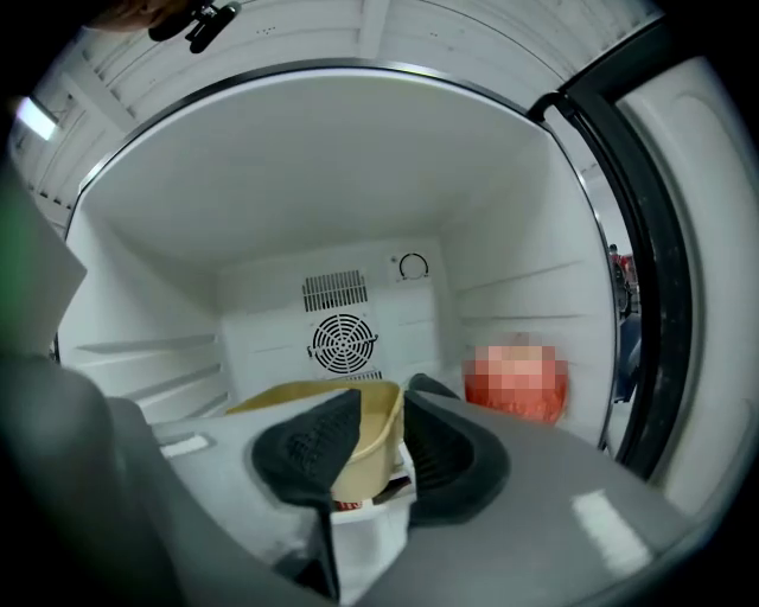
the fan vent near (338, 340) physical width:
8 centimeters.
